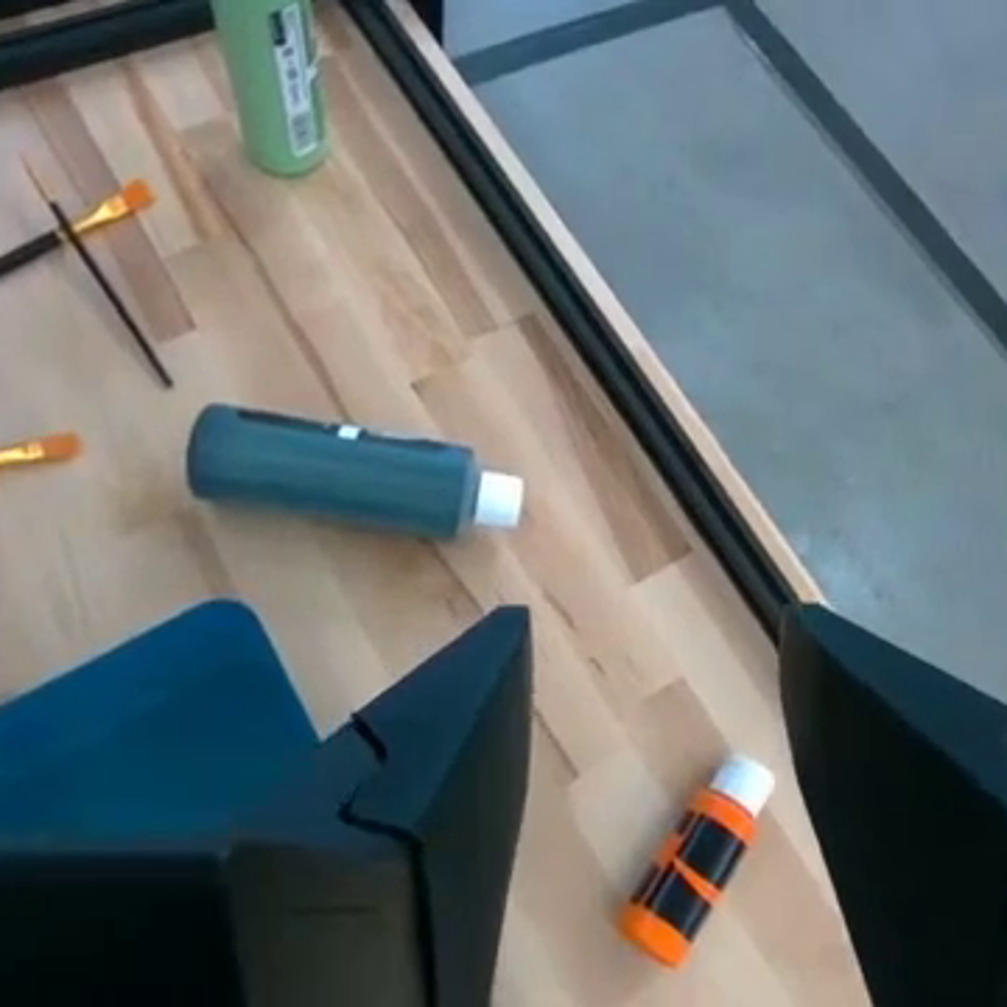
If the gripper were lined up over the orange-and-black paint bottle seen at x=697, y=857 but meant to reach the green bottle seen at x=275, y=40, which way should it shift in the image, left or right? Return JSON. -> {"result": "left"}
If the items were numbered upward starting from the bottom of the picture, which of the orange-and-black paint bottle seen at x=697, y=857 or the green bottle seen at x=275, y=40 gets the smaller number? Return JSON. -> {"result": "the orange-and-black paint bottle"}
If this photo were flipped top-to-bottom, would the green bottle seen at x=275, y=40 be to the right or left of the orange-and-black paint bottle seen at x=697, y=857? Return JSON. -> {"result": "left"}
